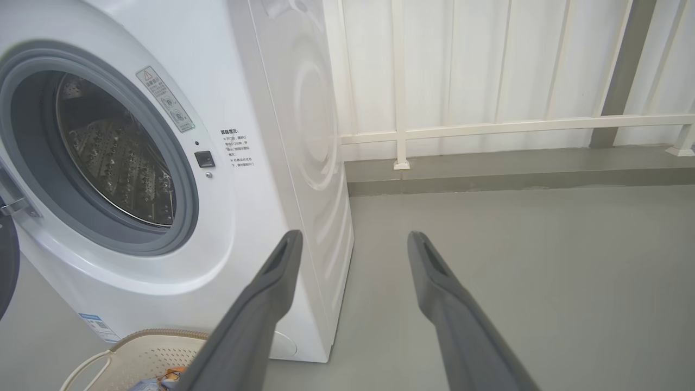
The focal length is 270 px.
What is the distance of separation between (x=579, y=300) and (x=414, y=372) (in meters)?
0.438

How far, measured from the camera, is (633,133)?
1.103 meters

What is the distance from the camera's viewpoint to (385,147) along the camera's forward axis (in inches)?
50.30

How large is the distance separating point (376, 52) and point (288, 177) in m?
0.951

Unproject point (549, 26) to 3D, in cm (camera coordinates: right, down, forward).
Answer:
(72.9, -68.1, 91.3)

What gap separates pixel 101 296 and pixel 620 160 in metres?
1.738

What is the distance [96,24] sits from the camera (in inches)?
11.08

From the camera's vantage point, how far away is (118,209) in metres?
0.538

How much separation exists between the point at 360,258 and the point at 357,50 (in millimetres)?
845

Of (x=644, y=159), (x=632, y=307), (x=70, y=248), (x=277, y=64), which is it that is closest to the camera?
(x=277, y=64)

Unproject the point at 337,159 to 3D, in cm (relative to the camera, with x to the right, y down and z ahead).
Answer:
(-2.4, -14.7, 68.8)

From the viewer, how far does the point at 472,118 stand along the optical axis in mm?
1131

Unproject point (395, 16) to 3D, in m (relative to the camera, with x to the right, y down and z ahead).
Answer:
(0.180, -0.735, 0.962)

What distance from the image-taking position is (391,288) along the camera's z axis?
732 mm

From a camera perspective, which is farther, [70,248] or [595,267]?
[595,267]

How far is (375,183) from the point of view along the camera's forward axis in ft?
3.873

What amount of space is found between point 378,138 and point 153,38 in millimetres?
1017

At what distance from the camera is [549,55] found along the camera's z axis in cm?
95.7

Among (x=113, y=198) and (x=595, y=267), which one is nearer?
(x=113, y=198)

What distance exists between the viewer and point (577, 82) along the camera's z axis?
983 millimetres

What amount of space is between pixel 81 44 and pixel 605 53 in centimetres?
146.4

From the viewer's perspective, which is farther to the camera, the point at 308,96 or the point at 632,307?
the point at 632,307

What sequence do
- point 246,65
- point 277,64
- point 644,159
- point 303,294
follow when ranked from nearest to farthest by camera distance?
point 246,65, point 277,64, point 303,294, point 644,159
